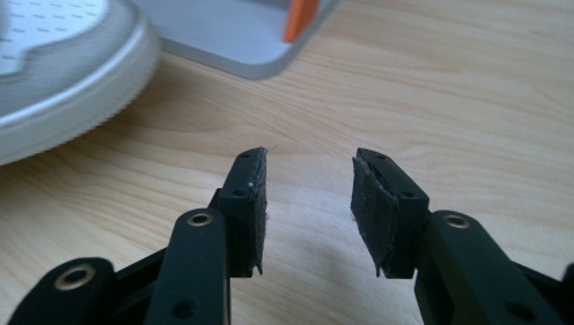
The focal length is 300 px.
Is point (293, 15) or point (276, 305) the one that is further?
point (293, 15)

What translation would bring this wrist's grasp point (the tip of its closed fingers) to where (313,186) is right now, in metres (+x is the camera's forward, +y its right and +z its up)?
(0.036, 0.005, -0.006)

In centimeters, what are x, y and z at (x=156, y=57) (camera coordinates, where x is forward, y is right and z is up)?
(14.1, -6.3, 5.0)

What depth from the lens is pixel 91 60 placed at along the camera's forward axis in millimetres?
115

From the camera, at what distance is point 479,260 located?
0.06 meters

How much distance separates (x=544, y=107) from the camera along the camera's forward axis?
170 mm

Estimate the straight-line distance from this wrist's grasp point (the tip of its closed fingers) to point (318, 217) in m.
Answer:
0.03

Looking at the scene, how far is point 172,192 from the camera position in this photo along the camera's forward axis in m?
0.15

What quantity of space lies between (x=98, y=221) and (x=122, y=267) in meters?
0.03

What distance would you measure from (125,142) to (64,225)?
52mm

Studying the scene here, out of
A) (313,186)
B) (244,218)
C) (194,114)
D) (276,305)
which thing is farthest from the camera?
(194,114)

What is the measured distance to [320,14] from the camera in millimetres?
218

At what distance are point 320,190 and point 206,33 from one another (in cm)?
14.4

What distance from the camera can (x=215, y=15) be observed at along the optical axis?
0.730 feet

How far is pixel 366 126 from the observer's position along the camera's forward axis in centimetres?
16.8

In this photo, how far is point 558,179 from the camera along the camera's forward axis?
0.14 metres

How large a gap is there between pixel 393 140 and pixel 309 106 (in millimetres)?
53

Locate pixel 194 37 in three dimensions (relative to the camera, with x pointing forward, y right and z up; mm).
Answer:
(208, -65, 89)

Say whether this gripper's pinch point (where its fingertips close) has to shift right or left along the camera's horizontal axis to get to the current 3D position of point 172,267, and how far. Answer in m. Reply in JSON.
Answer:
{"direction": "left", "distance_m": 0.029}

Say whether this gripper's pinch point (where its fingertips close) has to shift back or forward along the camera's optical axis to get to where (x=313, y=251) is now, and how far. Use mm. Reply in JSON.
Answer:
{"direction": "forward", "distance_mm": 19}

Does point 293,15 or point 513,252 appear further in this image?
point 293,15

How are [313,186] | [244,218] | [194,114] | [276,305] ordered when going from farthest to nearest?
[194,114] > [313,186] > [276,305] > [244,218]

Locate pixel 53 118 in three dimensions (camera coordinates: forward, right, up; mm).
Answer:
(109, -87, 16)

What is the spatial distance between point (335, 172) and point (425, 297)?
8.9cm

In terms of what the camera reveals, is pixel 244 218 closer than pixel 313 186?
Yes

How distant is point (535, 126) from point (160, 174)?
0.681ft

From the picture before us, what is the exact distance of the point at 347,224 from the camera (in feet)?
0.45
